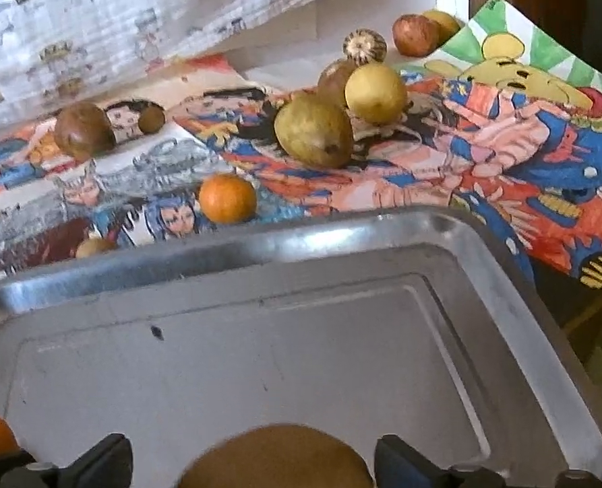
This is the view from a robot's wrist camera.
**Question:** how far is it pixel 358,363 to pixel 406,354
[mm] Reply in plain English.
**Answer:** Roughly 23 mm.

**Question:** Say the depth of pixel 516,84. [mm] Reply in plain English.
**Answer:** The depth is 550 mm.

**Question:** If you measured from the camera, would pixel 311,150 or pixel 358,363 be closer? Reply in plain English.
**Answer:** The closer one is pixel 358,363.

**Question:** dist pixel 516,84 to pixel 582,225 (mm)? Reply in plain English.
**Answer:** It's about 315 mm.

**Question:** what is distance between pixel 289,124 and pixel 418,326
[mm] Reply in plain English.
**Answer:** Approximately 187 mm.

